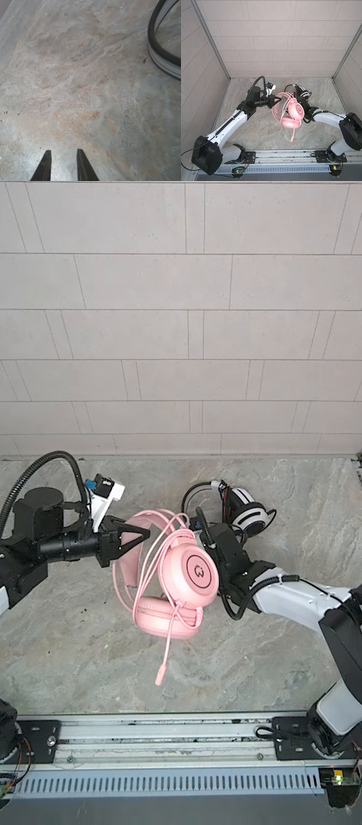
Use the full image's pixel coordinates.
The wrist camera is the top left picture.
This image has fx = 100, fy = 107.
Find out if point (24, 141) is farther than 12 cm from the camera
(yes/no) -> yes
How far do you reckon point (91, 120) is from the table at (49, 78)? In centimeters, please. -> approx. 13.3 cm
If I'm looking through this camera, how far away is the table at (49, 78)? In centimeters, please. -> approx. 22.9 cm
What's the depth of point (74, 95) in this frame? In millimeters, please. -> approx. 203 mm
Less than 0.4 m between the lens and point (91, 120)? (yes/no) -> yes
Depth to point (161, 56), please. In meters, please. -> approx. 0.164 m
